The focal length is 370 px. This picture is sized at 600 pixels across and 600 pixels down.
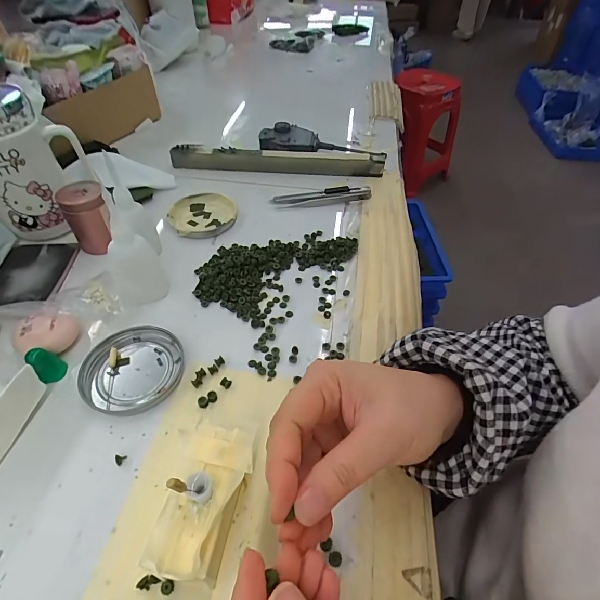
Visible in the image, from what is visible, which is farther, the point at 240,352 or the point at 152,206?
the point at 152,206

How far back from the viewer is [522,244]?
162.3 centimetres

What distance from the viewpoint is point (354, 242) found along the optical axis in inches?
16.16

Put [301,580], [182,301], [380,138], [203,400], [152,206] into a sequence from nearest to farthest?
[301,580], [203,400], [182,301], [152,206], [380,138]

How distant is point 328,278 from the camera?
0.383 meters

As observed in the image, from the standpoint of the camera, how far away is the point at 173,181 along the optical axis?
1.653 feet

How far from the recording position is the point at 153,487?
9.67 inches

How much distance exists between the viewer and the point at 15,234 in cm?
40.5

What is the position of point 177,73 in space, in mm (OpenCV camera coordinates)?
(-304, -561, 910)

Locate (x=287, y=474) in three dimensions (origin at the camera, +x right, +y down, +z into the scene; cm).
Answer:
(-0.6, 7.9, 16.6)

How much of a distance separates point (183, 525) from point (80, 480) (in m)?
0.093

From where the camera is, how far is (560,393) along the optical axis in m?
0.283

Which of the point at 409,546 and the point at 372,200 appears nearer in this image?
the point at 409,546

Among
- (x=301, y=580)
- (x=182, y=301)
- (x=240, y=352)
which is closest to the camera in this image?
(x=301, y=580)

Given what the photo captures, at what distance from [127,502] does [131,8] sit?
40.29 inches

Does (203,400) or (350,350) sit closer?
(203,400)

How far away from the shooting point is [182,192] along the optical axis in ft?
1.593

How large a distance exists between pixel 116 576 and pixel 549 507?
262mm

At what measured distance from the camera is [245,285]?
1.188 ft

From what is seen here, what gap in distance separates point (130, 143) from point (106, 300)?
0.391 meters

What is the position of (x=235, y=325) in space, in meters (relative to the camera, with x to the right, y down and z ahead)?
(-0.059, 0.024, 0.338)

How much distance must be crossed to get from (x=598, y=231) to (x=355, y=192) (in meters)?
1.715

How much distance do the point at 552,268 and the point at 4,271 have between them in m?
1.889
